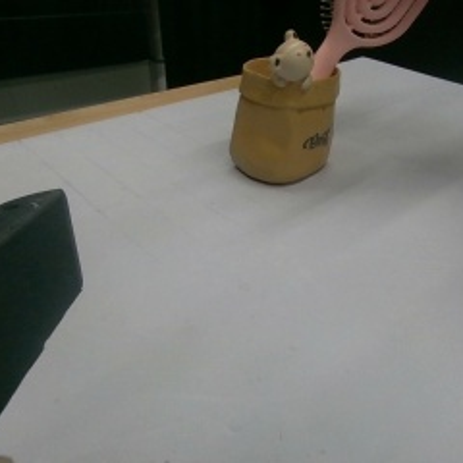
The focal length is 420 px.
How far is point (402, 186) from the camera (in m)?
0.336
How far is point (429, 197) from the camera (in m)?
0.323
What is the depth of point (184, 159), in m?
0.356
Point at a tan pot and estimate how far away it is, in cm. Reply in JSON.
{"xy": [284, 120], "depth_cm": 29.5}
